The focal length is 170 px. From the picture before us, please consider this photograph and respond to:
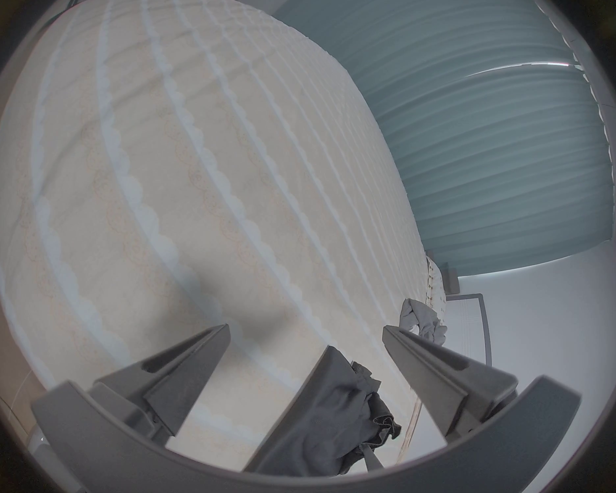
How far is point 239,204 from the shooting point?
0.17 m

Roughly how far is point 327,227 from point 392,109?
143.4 cm

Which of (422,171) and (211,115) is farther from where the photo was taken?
(422,171)

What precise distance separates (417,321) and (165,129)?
71.4 cm

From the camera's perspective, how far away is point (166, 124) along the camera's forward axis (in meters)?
0.11

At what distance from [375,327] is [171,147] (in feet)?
1.48

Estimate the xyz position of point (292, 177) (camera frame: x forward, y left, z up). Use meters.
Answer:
(0.229, 0.022, 0.096)

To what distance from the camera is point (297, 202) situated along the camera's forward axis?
228 millimetres

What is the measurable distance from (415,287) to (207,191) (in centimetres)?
88.4

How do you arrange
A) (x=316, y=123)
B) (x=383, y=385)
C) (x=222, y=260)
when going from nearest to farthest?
(x=222, y=260) < (x=316, y=123) < (x=383, y=385)

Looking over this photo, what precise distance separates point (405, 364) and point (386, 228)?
19.59 inches

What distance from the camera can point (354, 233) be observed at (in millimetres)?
332

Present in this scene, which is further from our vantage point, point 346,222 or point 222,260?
point 346,222

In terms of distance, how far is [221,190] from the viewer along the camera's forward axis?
0.499ft

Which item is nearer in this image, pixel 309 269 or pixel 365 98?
pixel 309 269

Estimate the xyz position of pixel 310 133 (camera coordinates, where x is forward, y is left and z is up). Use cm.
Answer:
(28.3, -0.5, 20.9)

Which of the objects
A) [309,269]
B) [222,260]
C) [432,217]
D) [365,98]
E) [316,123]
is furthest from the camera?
[432,217]

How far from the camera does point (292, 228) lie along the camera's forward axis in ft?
0.69

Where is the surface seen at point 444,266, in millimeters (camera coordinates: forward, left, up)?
(1455, -1384, -203)

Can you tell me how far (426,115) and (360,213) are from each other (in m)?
1.32

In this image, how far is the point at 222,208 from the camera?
151mm

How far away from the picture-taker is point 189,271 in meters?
0.12

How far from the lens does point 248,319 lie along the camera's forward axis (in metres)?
0.15
